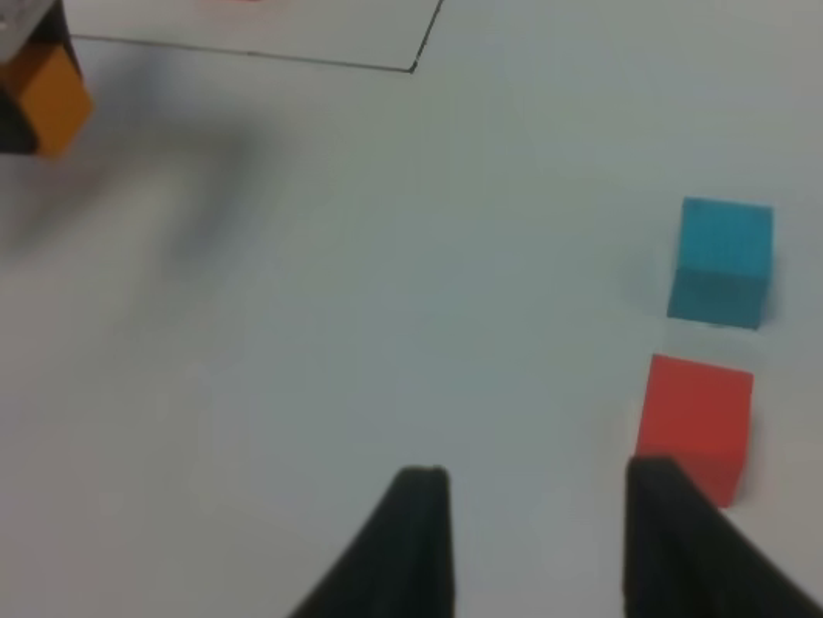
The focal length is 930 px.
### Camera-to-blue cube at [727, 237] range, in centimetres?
It's 41.0 centimetres away.

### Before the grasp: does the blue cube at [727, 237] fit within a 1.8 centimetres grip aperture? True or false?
False.

